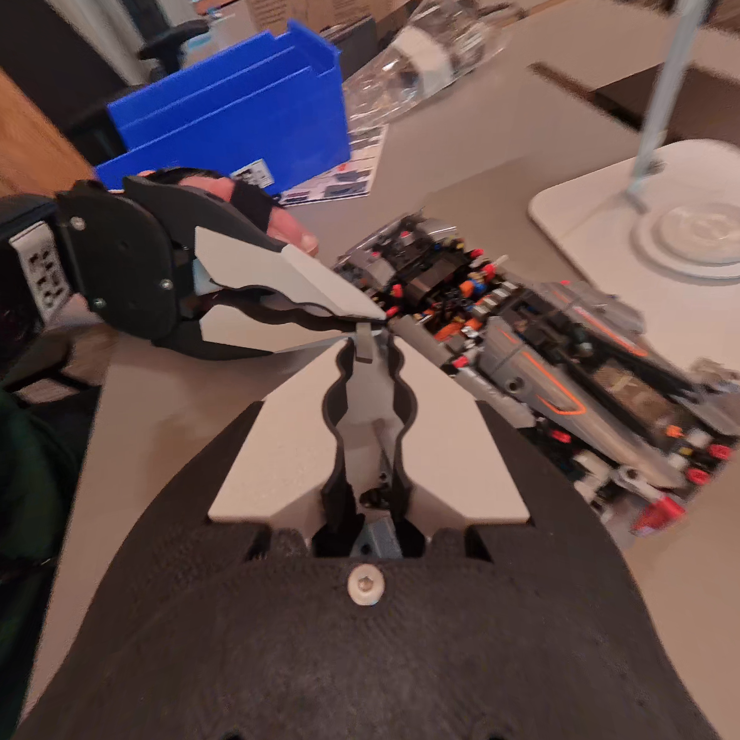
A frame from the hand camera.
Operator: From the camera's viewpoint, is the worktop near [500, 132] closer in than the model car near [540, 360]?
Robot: No.
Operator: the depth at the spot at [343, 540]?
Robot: 0.191m.
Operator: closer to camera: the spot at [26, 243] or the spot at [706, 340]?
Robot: The spot at [26, 243].
